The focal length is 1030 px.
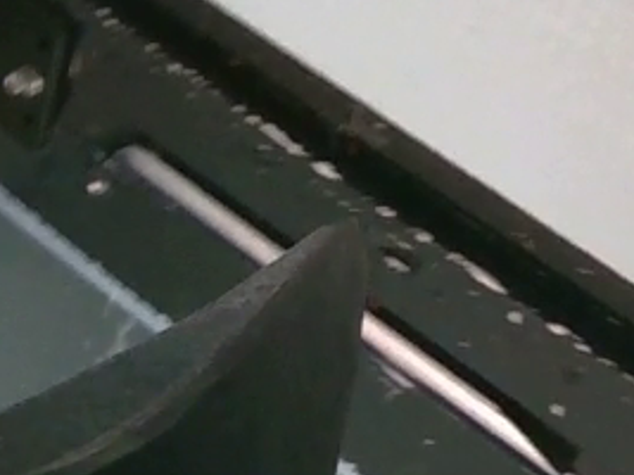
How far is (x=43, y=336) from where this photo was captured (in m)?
0.558

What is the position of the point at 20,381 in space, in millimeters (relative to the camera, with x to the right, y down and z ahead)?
(-144, 71, 582)

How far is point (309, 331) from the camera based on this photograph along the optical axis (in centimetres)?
12.3

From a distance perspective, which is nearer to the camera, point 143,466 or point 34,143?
point 143,466

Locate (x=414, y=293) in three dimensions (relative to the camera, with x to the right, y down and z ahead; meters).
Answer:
(0.039, 0.022, 0.406)

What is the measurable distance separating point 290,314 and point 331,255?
22 mm

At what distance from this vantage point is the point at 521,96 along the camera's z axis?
0.349 m

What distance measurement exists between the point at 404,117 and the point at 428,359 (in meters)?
0.098

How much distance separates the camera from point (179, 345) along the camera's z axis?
0.344ft

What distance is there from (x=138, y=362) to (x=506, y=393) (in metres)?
0.309

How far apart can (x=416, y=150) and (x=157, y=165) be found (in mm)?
133

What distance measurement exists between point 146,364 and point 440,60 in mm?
281

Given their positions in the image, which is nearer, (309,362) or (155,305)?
(309,362)

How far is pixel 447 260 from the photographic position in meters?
0.390

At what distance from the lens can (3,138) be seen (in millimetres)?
524

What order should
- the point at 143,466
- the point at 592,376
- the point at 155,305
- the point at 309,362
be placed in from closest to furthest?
the point at 143,466 < the point at 309,362 < the point at 592,376 < the point at 155,305

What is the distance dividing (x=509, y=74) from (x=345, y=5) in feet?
0.235

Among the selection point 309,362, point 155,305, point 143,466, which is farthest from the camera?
point 155,305

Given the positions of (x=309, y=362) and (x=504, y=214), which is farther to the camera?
(x=504, y=214)

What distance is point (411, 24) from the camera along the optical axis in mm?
367

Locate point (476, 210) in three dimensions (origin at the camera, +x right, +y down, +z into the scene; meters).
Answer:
(0.059, -0.010, 0.379)

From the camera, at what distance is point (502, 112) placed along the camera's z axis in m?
0.356

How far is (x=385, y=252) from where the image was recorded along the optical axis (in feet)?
1.338
